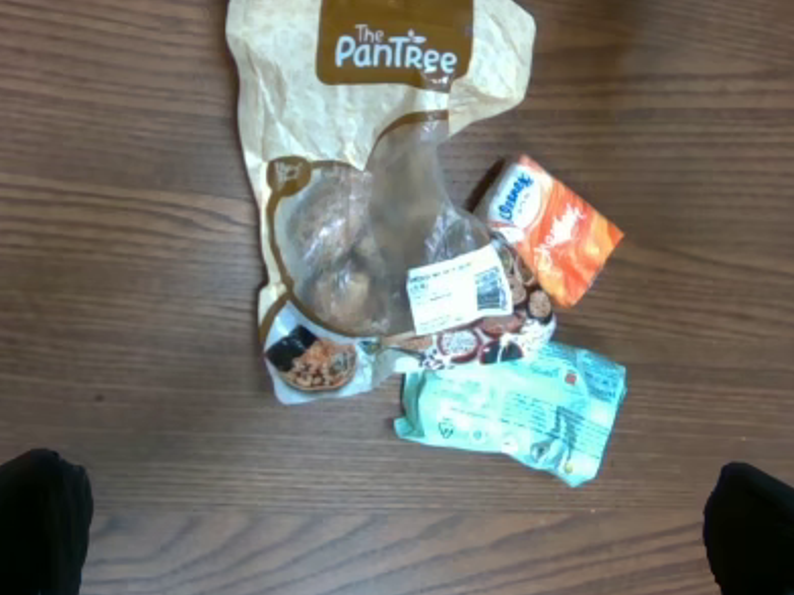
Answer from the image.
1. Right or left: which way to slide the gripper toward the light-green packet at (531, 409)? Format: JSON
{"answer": "right"}
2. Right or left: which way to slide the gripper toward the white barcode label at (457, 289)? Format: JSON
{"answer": "right"}
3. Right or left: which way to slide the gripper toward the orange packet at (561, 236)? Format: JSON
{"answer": "right"}
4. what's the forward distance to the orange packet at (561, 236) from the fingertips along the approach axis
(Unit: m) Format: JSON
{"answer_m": 0.249}
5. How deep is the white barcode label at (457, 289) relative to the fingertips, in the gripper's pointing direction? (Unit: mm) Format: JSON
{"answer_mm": 200}
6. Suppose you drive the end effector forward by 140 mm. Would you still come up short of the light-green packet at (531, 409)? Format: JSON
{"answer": true}
